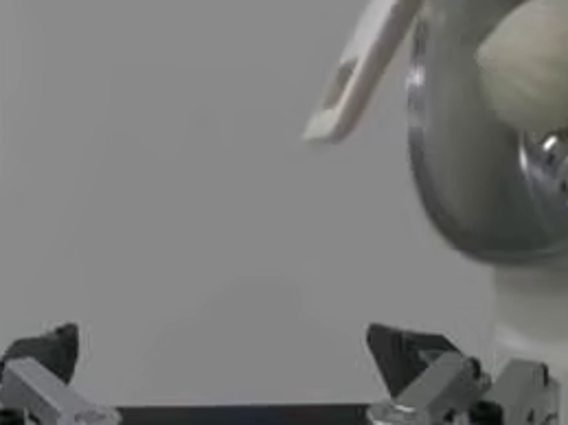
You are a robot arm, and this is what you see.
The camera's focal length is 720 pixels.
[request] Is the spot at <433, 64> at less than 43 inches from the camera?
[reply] yes
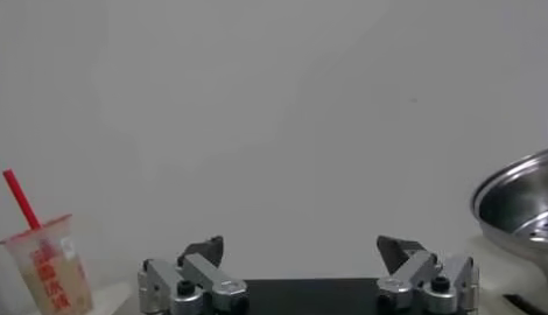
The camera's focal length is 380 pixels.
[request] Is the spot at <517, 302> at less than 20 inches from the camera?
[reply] yes
